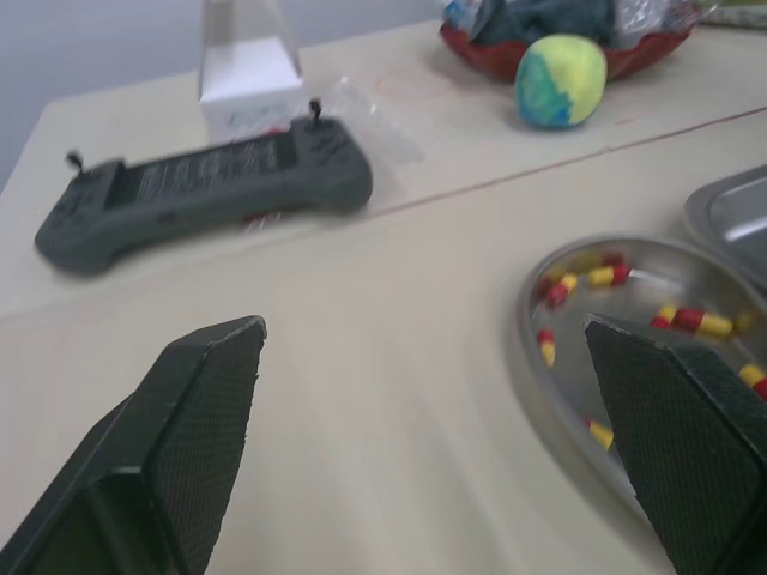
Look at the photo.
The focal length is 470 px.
A gripper closing on the ball needs an opening of about 6.7 cm.
Seen from the camera, the game controller lies at a depth of 30.1 cm.
